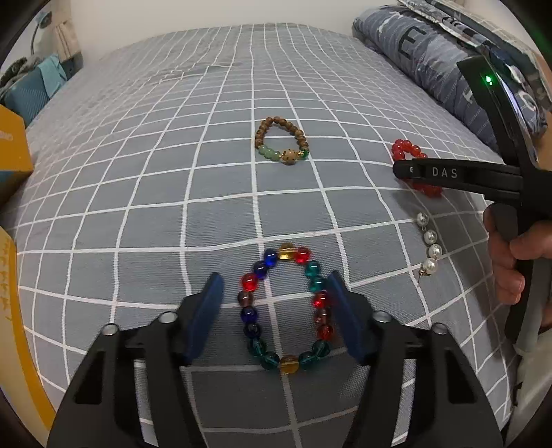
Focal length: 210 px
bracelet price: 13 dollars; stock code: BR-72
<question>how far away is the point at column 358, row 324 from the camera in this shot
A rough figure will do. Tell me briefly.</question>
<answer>7 centimeters, roughly.</answer>
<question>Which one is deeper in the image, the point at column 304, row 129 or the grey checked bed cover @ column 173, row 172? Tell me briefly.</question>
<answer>Looks like the point at column 304, row 129.</answer>
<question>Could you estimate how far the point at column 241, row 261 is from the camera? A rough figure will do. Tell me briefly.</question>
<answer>Around 12 centimeters.</answer>
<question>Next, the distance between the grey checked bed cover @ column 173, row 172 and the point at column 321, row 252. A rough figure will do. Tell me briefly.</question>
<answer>About 13 centimeters, straight-line.</answer>
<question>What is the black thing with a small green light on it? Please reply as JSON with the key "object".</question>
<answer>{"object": "handheld black device with a long arm, possibly a gripper"}</answer>
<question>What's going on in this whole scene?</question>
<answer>Bead bracelets are spread over a grey cover with a white grid pattern, apparently on a bed. Black gripper fingers reach in from the bottom towards a multicoloured bracelet. On the right, a person's hand holds a black device that reaches over some red beads.</answer>
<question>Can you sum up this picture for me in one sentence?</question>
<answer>Several beaded bracelets lie on a grey checked cover, with black gripper fingers at the bottom and a hand holding a black device on the right.</answer>
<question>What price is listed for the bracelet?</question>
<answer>13 dollars</answer>
